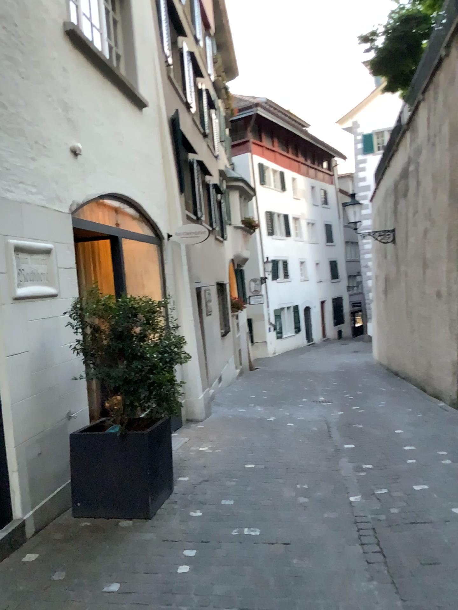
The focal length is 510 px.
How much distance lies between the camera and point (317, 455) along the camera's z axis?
193 inches

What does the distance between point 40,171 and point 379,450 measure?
3889 mm

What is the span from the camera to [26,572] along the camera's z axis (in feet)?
9.31

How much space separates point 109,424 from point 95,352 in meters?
0.55

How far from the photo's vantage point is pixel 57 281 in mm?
3951

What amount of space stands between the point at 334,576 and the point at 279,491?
1358mm

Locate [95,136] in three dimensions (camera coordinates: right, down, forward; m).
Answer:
(-1.28, -1.57, 4.88)

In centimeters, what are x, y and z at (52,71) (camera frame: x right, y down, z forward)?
(-142, -184, 411)

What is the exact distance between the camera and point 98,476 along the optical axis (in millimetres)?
3672

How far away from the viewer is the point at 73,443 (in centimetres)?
373

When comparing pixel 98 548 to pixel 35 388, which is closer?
pixel 98 548

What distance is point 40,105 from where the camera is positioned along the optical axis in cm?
384

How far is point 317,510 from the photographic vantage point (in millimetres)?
3578

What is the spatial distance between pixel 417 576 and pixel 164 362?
2167 millimetres

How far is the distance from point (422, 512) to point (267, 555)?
116cm

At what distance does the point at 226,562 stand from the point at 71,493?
1.43 m

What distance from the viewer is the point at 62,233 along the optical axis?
4070mm

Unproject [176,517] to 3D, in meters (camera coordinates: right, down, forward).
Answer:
(-0.36, 1.55, 3.59)

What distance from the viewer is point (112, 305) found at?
359 centimetres
